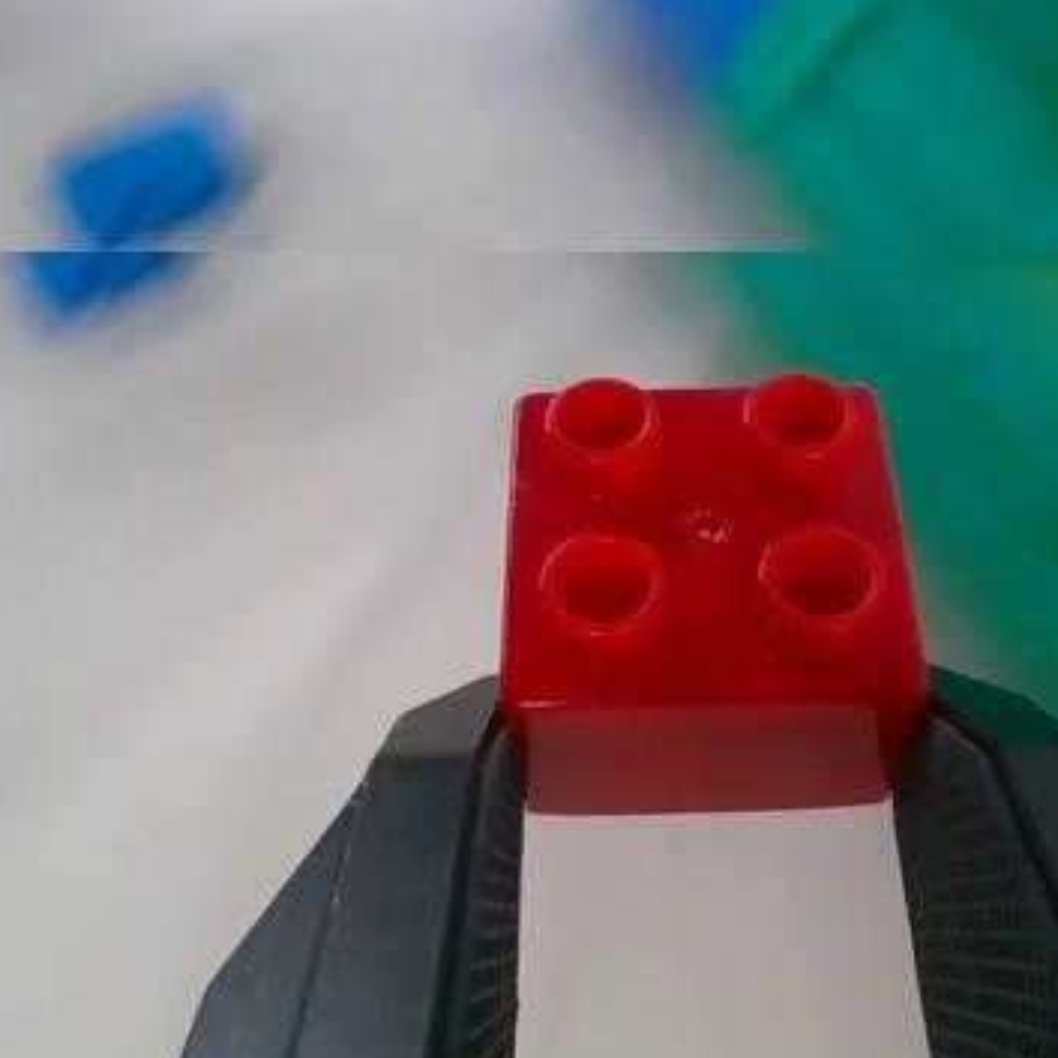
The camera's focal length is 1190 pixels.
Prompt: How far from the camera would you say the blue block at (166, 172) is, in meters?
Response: 0.242 m

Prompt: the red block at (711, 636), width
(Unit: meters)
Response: 0.031 m

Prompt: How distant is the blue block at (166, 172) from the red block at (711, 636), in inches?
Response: 8.1 in

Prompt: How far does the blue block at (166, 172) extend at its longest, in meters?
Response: 0.038 m

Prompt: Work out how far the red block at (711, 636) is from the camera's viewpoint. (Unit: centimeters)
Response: 8.9 cm

